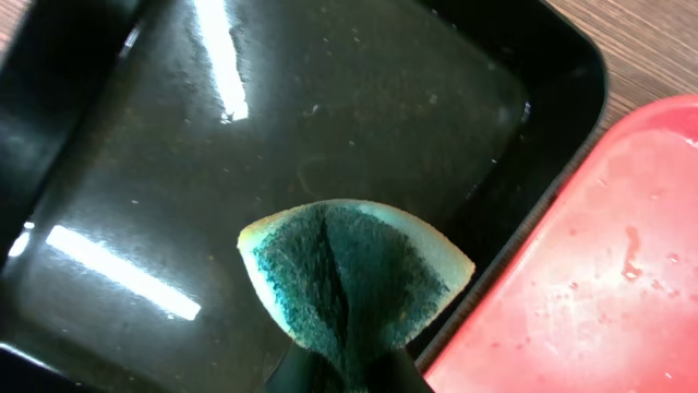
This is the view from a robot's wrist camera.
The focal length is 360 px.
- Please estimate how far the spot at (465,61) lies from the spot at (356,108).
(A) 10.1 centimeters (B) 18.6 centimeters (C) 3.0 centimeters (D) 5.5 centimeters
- D
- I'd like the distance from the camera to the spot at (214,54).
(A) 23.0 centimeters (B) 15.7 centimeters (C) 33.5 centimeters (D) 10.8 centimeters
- B
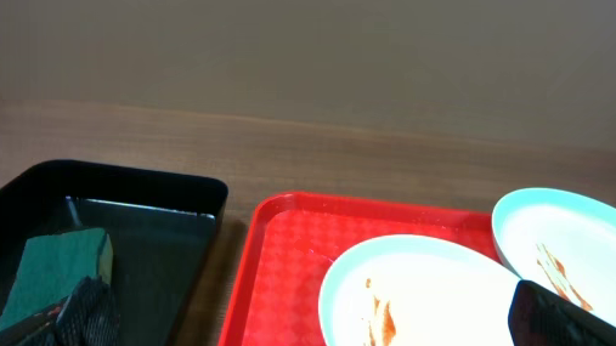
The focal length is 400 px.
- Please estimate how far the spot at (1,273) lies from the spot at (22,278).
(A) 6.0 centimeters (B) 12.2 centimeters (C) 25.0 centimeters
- A
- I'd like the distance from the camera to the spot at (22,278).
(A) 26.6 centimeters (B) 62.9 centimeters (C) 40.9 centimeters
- A
